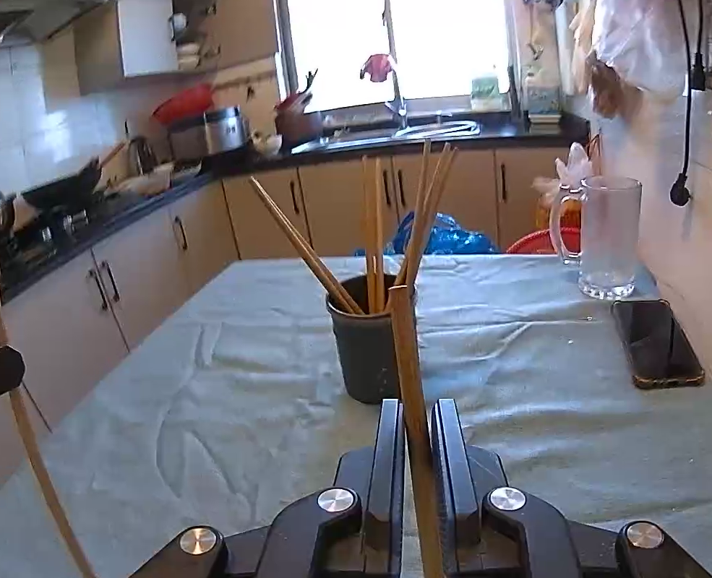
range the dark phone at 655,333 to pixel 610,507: 24.1 cm
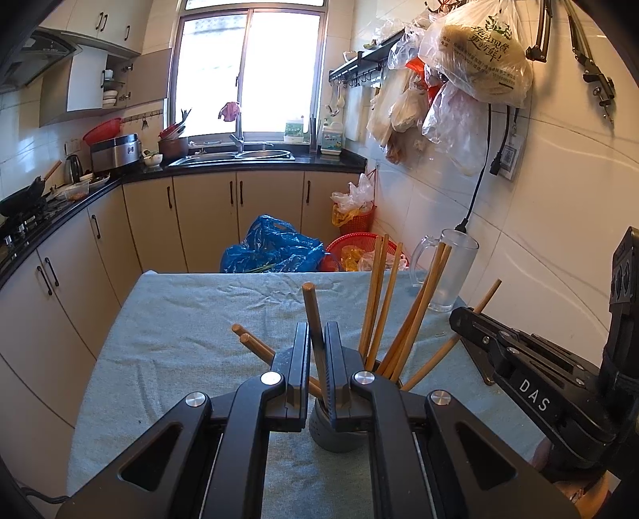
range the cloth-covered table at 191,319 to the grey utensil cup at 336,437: 29.4 cm
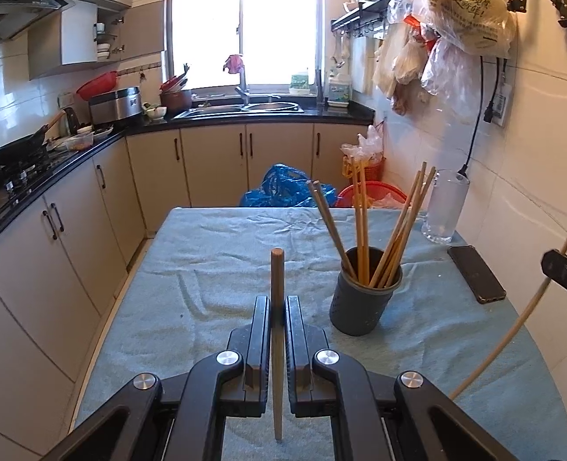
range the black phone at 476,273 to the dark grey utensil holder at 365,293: 32.5 cm
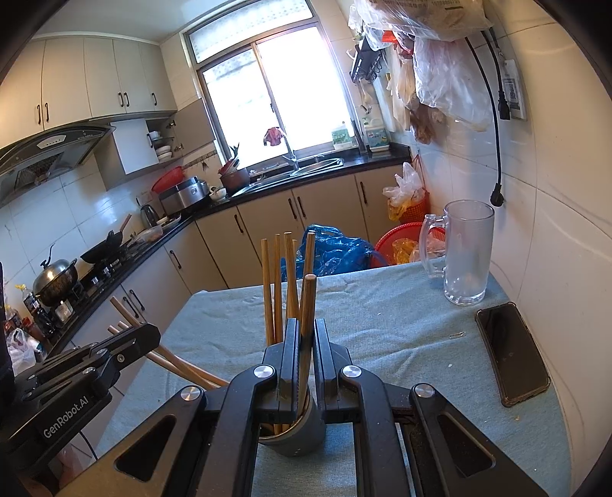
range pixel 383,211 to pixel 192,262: 123.4 cm
